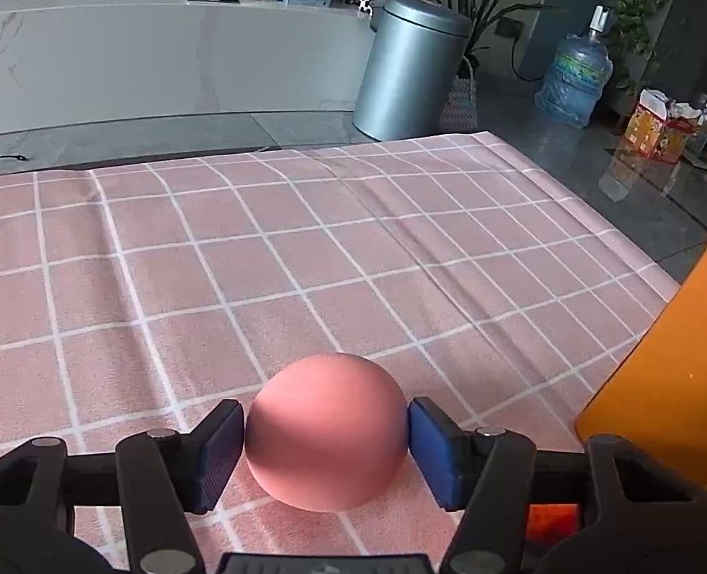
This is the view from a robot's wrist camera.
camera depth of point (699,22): 2.04 m
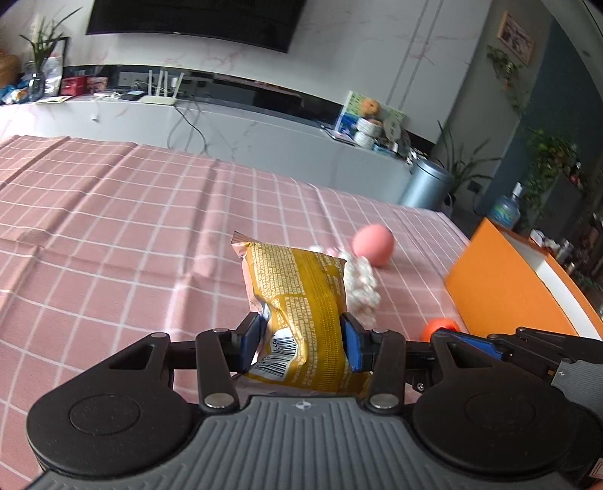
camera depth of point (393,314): 0.29 m
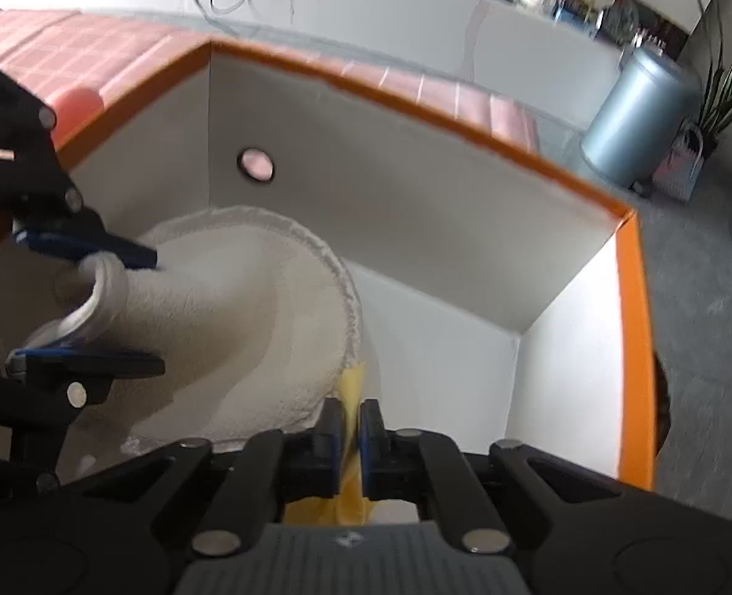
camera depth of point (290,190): 0.23 m
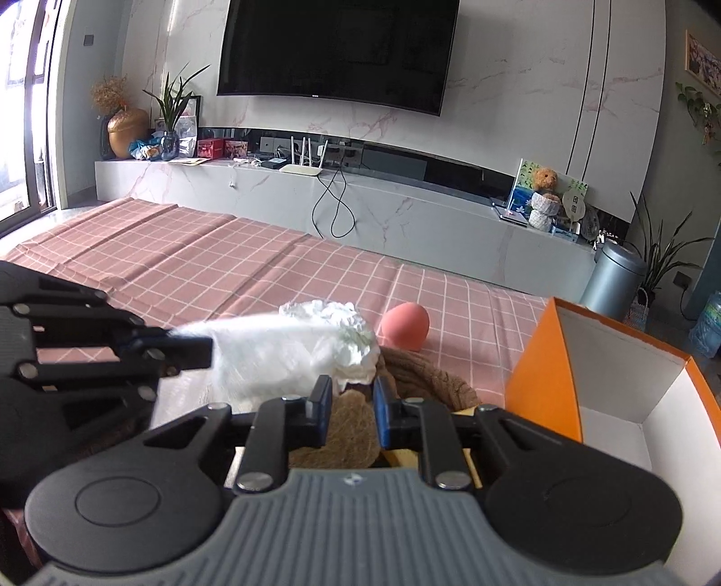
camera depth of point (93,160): 1.82 m
